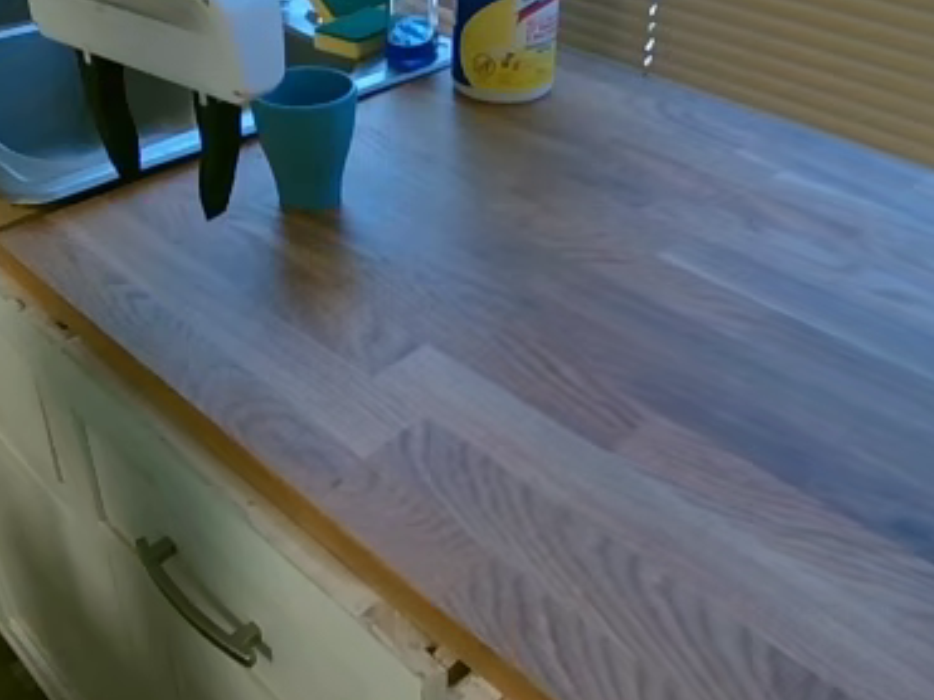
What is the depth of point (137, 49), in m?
0.605
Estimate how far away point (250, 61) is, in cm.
55.8
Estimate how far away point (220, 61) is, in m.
0.565
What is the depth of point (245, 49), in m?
0.552
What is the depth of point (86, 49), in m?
0.649
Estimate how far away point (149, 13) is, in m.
0.585
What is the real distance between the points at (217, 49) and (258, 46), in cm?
2.3
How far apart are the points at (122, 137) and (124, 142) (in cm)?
0.5
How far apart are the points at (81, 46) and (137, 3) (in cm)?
8.2
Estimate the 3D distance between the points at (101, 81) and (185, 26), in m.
0.114
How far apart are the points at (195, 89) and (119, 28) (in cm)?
6.2
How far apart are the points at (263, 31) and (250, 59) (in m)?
0.018
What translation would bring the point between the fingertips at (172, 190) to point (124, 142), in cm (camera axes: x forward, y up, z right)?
0.4, 3.3, -3.4
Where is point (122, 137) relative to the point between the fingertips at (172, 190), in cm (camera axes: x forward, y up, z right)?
0.1, 3.6, -3.5
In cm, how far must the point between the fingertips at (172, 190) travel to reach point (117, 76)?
8.3
